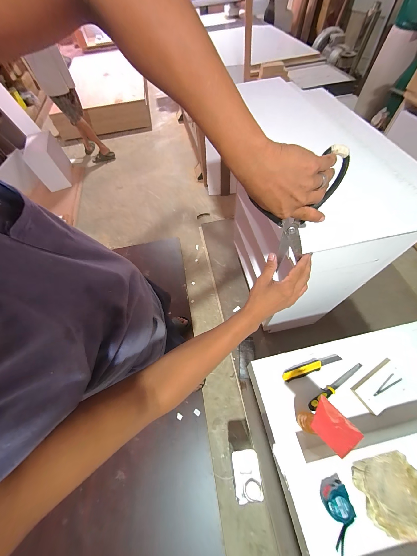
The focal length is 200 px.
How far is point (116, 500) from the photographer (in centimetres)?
97.1

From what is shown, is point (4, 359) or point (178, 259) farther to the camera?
point (178, 259)

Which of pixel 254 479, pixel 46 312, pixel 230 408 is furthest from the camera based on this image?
pixel 230 408

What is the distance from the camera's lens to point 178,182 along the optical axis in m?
2.183

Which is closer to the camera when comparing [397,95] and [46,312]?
[46,312]

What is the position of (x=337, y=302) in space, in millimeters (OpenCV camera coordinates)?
(597, 112, 937)

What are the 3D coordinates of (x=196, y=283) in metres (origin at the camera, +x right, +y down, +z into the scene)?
(-0.089, 0.042, 1.558)

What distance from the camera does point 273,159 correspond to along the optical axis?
0.233 metres

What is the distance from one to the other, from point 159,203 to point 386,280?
1.943 metres

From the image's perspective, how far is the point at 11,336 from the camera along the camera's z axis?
171mm

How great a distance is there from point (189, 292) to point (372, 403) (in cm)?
112.9

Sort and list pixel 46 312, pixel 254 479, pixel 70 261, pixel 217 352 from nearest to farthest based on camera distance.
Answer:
pixel 46 312
pixel 70 261
pixel 217 352
pixel 254 479

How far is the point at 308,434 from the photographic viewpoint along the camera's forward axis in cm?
62.5

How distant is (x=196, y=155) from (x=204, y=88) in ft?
8.294

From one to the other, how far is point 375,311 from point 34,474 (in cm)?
169.1

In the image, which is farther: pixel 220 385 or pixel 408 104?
pixel 408 104

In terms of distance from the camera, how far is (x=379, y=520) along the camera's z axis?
1.825 feet

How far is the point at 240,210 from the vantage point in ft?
4.040

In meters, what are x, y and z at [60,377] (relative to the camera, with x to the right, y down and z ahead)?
(-0.151, 0.102, 0.207)

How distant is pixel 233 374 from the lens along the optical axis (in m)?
1.239

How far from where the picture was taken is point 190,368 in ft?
1.082

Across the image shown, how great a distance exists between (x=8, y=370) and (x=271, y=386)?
2.286ft

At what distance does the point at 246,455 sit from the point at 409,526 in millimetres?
501
